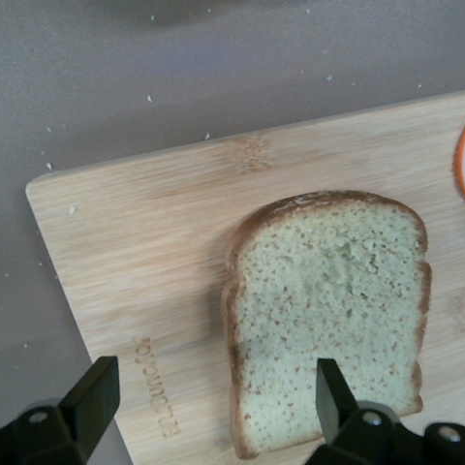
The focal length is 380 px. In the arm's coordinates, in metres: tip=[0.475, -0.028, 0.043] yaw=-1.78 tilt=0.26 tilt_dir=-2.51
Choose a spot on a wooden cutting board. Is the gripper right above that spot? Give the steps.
Wooden cutting board: at (156, 233)
Spot straight below the gripper: (211, 329)
Offset right in the picture: about -0.024 m
Offset up in the picture: about 0.054 m
Picture right, in the arm's axes = (cos(yaw), sin(yaw)) = (cos(-1.78), sin(-1.78)) = (-0.208, -0.978)
Picture up, in the arm's axes = (-sin(yaw), cos(yaw)) = (0.978, -0.208)
Move = offset right * picture right + offset up * picture up = -0.024 * (-0.208, -0.978) + 0.054 * (0.978, -0.208) = (0.058, 0.012) m
Target = tip + move = (0.475, -0.028) + (0.058, 0.012) = (0.533, -0.016) m
Length of the move = sqrt(0.058^2 + 0.012^2) = 0.059 m
Lined up (within 0.02 m)? 0.059 >= 0.02, so no
